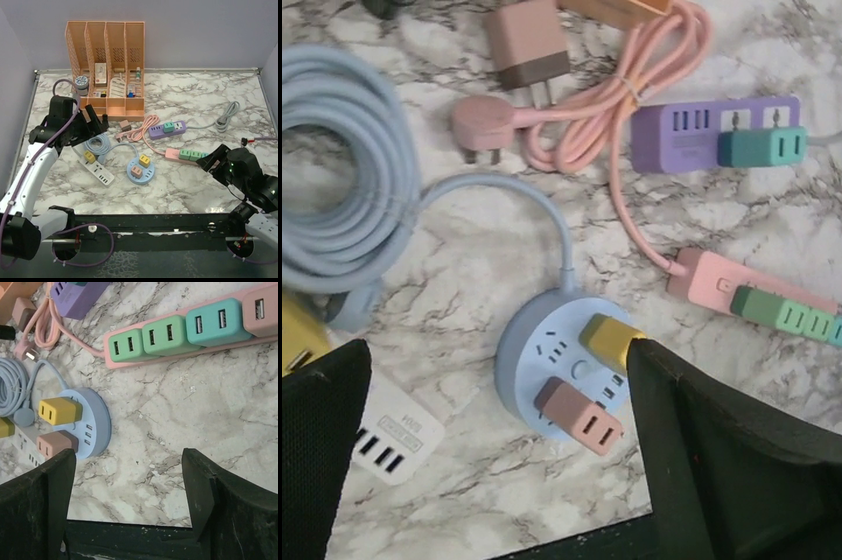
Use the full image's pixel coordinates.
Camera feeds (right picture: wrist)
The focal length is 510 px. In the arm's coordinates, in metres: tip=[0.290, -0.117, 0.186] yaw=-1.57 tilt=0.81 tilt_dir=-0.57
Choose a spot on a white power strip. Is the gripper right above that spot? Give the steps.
White power strip: pixel (388, 426)
Where the gripper would land: (377, 272)
Offset right in the image ≈ 0.005 m
Offset up in the image ≈ -0.095 m
Image right, in the arm's axes = (cos(yaw), sin(yaw)) = (cos(-1.57), sin(-1.57)) = (0.001, -1.000)
Image up, in the arm's axes = (-sin(yaw), cos(yaw)) = (1.000, 0.001)
Move = offset right × image right + offset up × image up = 0.005 × (0.001, -1.000) + (-0.095) × (1.000, 0.001) = (-0.095, -0.005) m
Target = tip + move = (0.290, -0.117) + (-0.095, -0.005) = (0.195, -0.122) m
Length of the move = √((-0.095)² + (-0.005)²) = 0.095 m
Lined up (within 0.02 m)? 0.095 ≥ 0.02, so no
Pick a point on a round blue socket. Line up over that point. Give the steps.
Round blue socket: pixel (555, 350)
Where the gripper would land: (377, 272)
Offset right in the image ≈ 0.122 m
Offset up in the image ≈ -0.068 m
Image right, in the arm's axes = (cos(yaw), sin(yaw)) = (cos(-1.57), sin(-1.57)) = (0.001, -1.000)
Image up, in the arm's axes = (-sin(yaw), cos(yaw)) = (1.000, 0.001)
Move = offset right × image right + offset up × image up = 0.122 × (0.001, -1.000) + (-0.068) × (1.000, 0.001) = (-0.068, -0.122) m
Target = tip + move = (0.290, -0.117) + (-0.068, -0.122) = (0.222, -0.239) m
Length of the move = √((-0.068)² + (-0.122)²) = 0.140 m
Already lined up (within 0.02 m)? 0.140 ≥ 0.02, so no
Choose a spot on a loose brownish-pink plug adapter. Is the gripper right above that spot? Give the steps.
Loose brownish-pink plug adapter: pixel (529, 46)
Where the gripper would land: (377, 272)
Offset right in the image ≈ 0.097 m
Offset up in the image ≈ 0.122 m
Image right, in the arm's axes = (cos(yaw), sin(yaw)) = (cos(-1.57), sin(-1.57)) = (0.001, -1.000)
Image up, in the arm's axes = (-sin(yaw), cos(yaw)) = (1.000, 0.001)
Move = offset right × image right + offset up × image up = 0.097 × (0.001, -1.000) + 0.122 × (1.000, 0.001) = (0.122, -0.097) m
Target = tip + move = (0.290, -0.117) + (0.122, -0.097) = (0.412, -0.214) m
Length of the move = √(0.122² + (-0.097)²) = 0.156 m
Lined up (within 0.02 m)? 0.156 ≥ 0.02, so no
